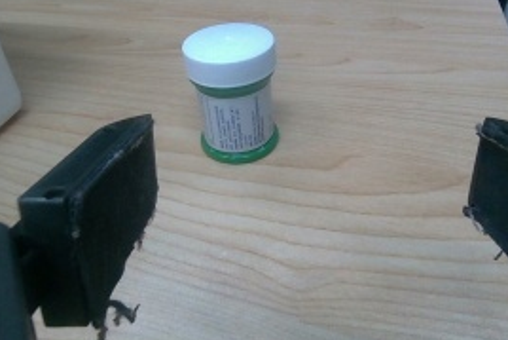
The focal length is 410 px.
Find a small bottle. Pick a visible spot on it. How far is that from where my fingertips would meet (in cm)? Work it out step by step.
Where the fingertips would meet: pixel (304, 153), depth ≈ 11.2 cm
Small bottle: pixel (230, 50), depth ≈ 16.8 cm
Ahead = object depth - fingertip depth = 16.8 - 11.2 = 5.6 cm
Right of the fingertips ≈ -2.6 cm
Down from the fingertips ≈ -3.8 cm
Straight-line distance = sqrt(ahead^2 + right^2 + down^2) = sqrt(5.6^2 + (-2.6)^2 + (-3.8)^2) = 7.2 cm
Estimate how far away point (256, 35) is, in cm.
17.8
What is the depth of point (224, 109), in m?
0.178
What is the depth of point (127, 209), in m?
0.082
